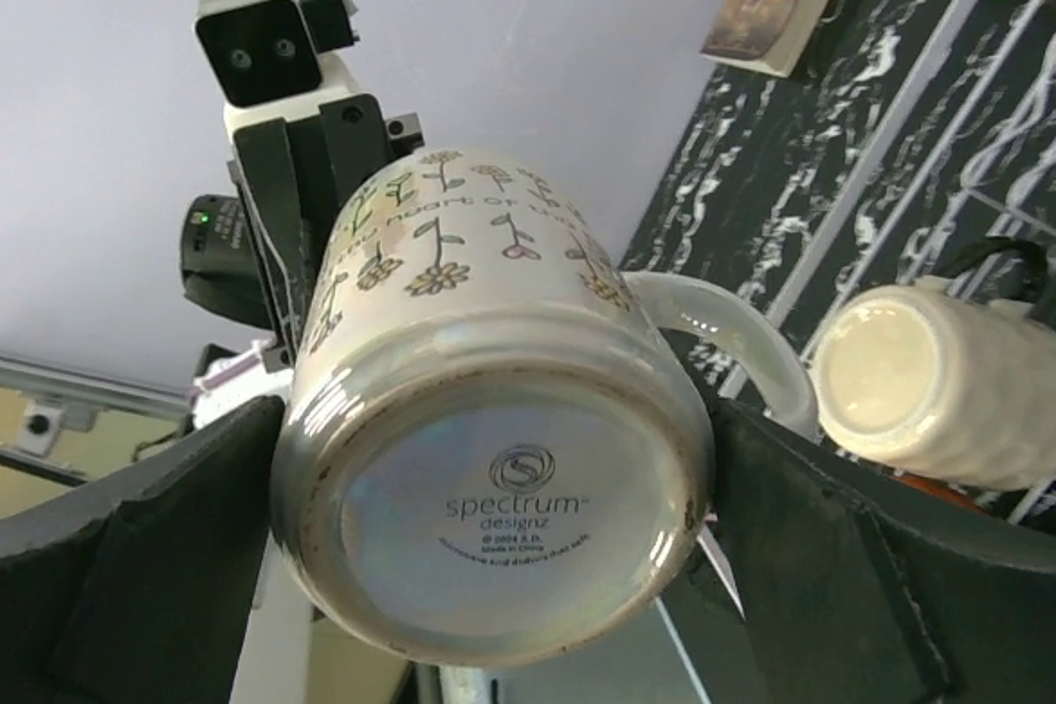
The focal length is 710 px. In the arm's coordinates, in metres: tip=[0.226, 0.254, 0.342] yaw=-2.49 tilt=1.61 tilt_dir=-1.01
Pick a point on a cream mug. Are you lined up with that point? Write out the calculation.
Cream mug: at (494, 460)
Spot straight below the gripper: (495, 407)
Gap right in the picture ≈ 0.013 m
Gap up in the picture ≈ -0.024 m
Picture right, in the arm's axes = (cos(yaw), sin(yaw)) = (cos(-2.49), sin(-2.49)) = (-0.795, -0.606)
Picture up, in the arm's axes = (-sin(yaw), cos(yaw)) = (0.606, -0.795)
Move = gap right × picture right + gap up × picture up = 0.013 × (-0.795, -0.606) + (-0.024) × (0.606, -0.795) = (-0.025, 0.011) m
Goal = tip + move = (0.226, 0.254) + (-0.025, 0.011) = (0.201, 0.265) m
Length of the move = √((-0.025)² + 0.011²) = 0.027 m
Lined up (within 0.02 m)? 0.027 ≥ 0.02, so no
